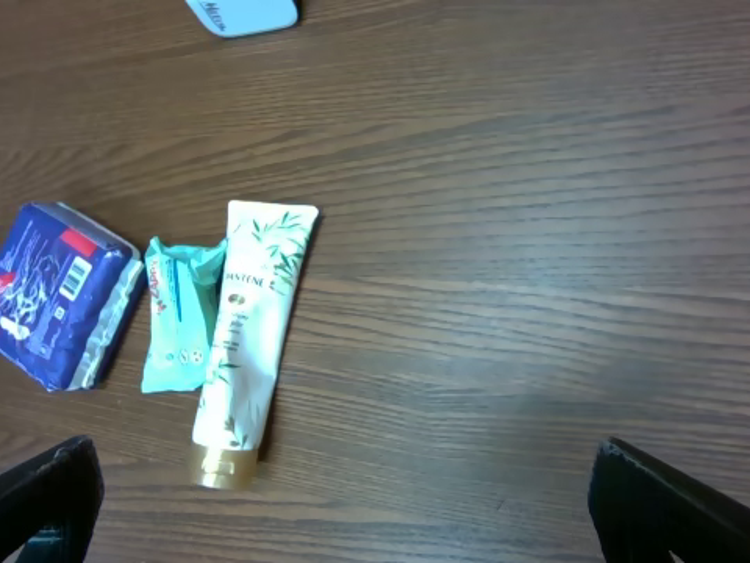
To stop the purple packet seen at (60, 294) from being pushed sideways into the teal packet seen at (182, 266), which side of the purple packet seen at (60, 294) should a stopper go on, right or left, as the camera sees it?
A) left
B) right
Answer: B
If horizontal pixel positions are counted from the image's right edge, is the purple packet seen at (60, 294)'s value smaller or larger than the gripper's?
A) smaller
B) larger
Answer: B
